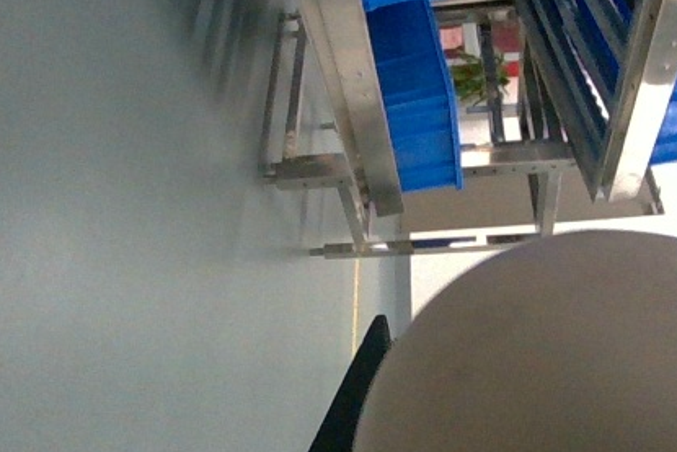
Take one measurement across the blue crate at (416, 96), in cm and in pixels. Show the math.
True size ≈ 14.2 cm
Endpoints: (383, 103), (454, 89)
Apparent size = sqrt((454 - 383)^2 + (103 - 89)^2) = 72 px
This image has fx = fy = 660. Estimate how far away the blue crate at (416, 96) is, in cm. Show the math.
Depth = focal length * true size / apparent size = 660 * 14.2 / 72 = 130.2 cm
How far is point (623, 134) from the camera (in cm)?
130.1
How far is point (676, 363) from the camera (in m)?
0.083
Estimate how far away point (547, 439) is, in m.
0.080
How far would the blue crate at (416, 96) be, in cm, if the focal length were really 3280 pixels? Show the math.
Depth = focal length * true size / apparent size = 3280 * 14.2 / 72 = 646.9 cm
